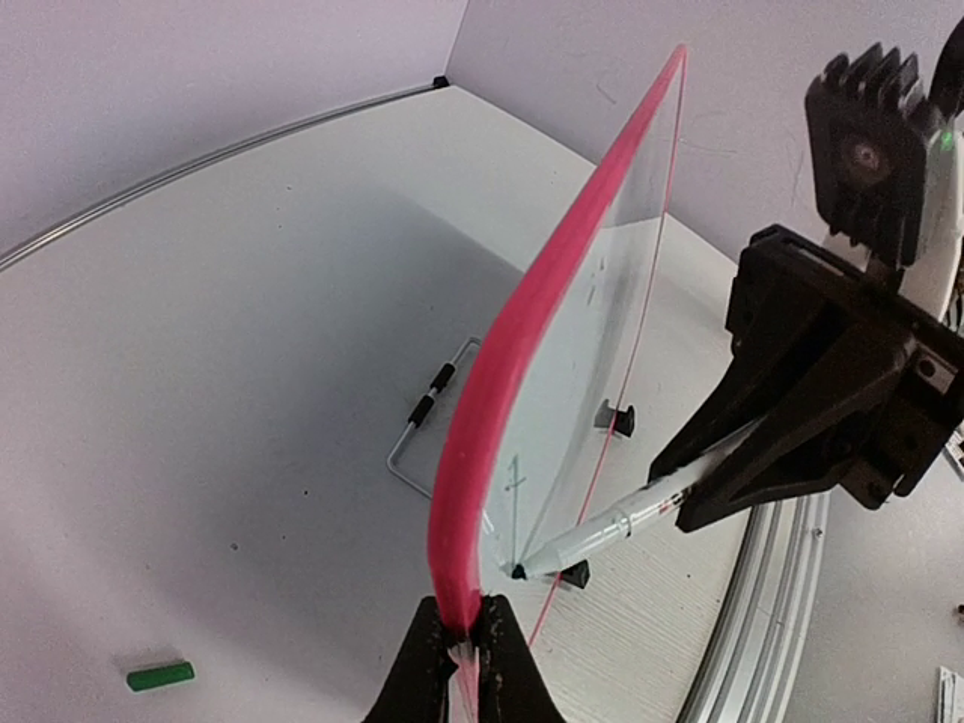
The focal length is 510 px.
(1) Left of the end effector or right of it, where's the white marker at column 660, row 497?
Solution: right
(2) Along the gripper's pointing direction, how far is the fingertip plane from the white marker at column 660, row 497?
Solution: 3.5 cm
